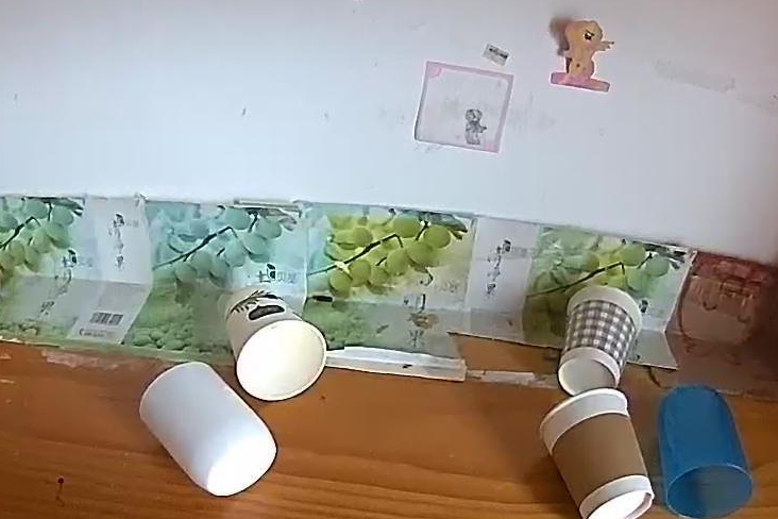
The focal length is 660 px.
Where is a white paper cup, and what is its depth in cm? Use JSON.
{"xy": [213, 435], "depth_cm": 43.2}
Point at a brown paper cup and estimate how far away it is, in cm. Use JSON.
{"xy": [590, 435], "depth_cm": 42.5}
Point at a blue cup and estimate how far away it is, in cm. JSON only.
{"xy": [703, 464], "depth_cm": 39.9}
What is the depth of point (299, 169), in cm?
55.7
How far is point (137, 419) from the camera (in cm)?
50.9
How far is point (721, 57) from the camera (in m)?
0.425
